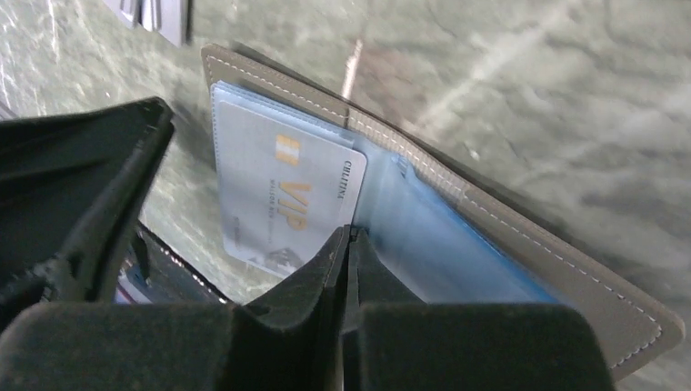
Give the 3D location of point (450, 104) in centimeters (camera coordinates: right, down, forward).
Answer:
(2.8, -2.4, 10.2)

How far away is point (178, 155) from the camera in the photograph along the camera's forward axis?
213 mm

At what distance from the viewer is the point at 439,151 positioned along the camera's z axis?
0.368ft

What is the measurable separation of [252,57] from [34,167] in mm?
89

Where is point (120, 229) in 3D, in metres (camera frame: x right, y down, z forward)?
(-0.088, 0.013, 0.159)

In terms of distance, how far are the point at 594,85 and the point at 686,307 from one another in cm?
6.2

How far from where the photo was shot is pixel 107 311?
0.034 m

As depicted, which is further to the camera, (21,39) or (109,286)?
(21,39)

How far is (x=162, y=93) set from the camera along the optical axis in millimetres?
189

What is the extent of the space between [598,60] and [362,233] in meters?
0.085

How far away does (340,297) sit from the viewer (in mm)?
90

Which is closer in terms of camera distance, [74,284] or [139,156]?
[74,284]

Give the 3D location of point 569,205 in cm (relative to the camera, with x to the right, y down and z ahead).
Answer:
(5.7, 0.2, 9.7)

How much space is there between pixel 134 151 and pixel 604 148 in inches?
6.33

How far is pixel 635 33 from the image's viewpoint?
2.81 inches

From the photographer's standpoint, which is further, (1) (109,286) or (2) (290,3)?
(1) (109,286)

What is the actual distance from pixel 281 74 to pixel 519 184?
0.081 m

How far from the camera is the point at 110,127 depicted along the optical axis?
0.163 meters

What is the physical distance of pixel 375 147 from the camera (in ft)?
0.404

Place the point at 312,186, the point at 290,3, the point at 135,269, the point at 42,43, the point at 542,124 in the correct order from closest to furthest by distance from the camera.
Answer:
the point at 542,124, the point at 290,3, the point at 312,186, the point at 42,43, the point at 135,269

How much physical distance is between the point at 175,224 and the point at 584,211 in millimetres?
245

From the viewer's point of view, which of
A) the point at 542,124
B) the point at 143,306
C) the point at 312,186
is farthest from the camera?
the point at 312,186

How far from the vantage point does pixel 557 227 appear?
0.103 m
